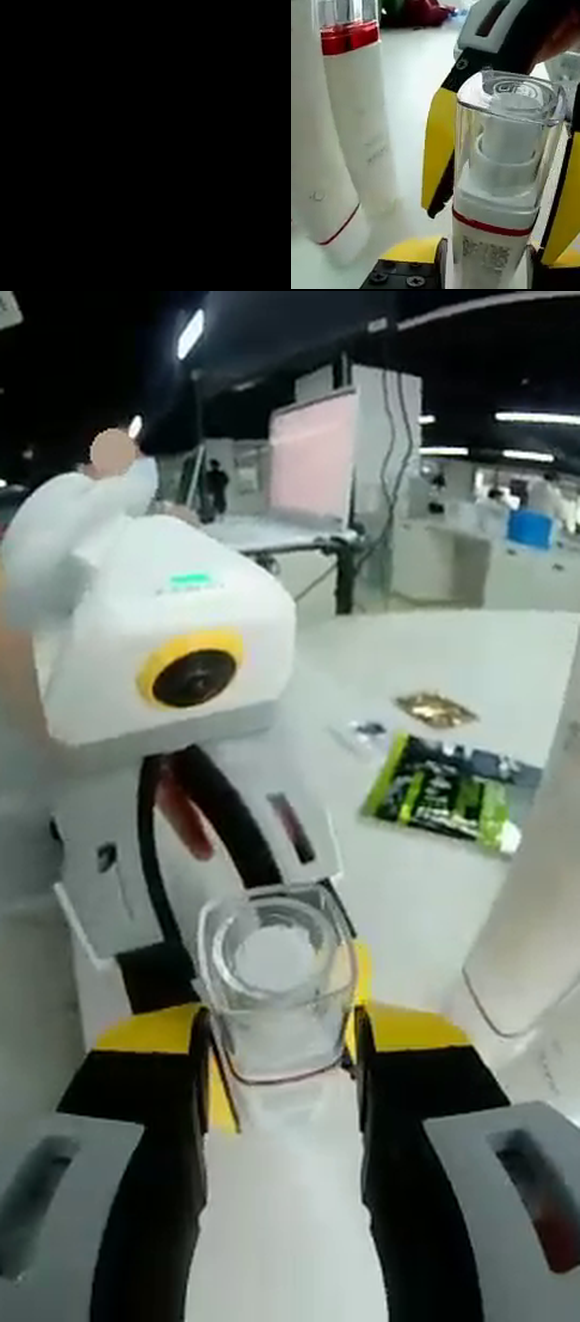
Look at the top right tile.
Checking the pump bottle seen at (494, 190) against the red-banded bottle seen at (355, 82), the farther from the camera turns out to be the red-banded bottle.
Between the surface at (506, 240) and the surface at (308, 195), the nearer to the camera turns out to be the surface at (506, 240).
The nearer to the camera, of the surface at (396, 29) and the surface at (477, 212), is the surface at (477, 212).
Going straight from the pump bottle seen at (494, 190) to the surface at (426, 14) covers 920mm.
